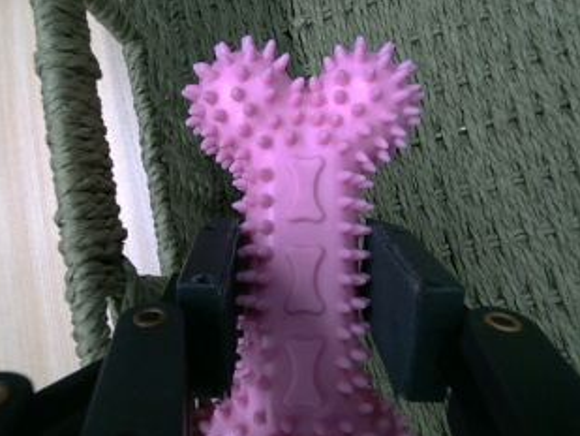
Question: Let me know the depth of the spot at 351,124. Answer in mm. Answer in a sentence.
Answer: From the viewpoint of this photo, the spot at 351,124 is 86 millimetres away.

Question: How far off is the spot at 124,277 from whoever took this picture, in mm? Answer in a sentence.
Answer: Seen from the camera, the spot at 124,277 lies at a depth of 86 millimetres.

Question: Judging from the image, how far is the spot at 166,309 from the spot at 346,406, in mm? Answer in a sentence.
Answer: distance from the spot at 166,309 to the spot at 346,406 is roughly 40 millimetres

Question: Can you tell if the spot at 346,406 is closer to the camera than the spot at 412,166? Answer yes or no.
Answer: Yes

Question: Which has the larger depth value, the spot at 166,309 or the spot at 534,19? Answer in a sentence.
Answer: Of the spot at 166,309 and the spot at 534,19, the camera is farther from the spot at 534,19.

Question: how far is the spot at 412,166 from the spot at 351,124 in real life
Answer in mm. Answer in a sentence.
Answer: The vector from the spot at 351,124 to the spot at 412,166 has a length of 110 millimetres.

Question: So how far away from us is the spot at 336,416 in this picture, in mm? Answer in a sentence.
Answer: The z-distance from the camera to the spot at 336,416 is 80 millimetres.

